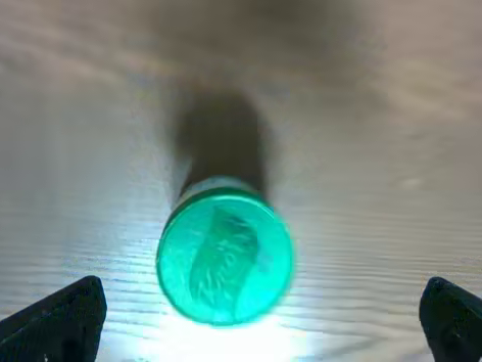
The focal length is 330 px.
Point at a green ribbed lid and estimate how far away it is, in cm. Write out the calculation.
Location: (227, 251)
Edges: (225, 188), (225, 324)
Span in the image = 324 − 188 = 136 px
True span ≈ 6.5 cm
Depth = focal length × true span / span in the image = 330 × 6.5 / 136 = 15.8 cm
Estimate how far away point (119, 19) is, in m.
0.210
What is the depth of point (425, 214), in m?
0.258
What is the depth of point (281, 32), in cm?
22.7
